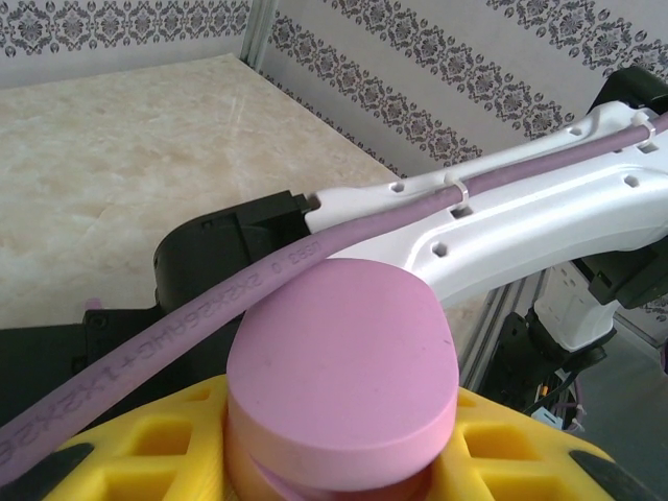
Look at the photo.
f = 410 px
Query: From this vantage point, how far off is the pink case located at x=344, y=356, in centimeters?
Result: The camera is 6.9cm from the pink case located at x=344, y=356.
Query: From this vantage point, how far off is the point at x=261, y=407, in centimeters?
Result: The camera is 6.2cm from the point at x=261, y=407.
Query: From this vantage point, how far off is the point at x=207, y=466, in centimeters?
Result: The camera is 6.0cm from the point at x=207, y=466.
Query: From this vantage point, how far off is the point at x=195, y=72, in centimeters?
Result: The camera is 77.5cm from the point at x=195, y=72.
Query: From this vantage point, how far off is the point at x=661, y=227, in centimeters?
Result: The camera is 19.4cm from the point at x=661, y=227.
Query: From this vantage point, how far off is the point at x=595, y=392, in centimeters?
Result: The camera is 60.2cm from the point at x=595, y=392.
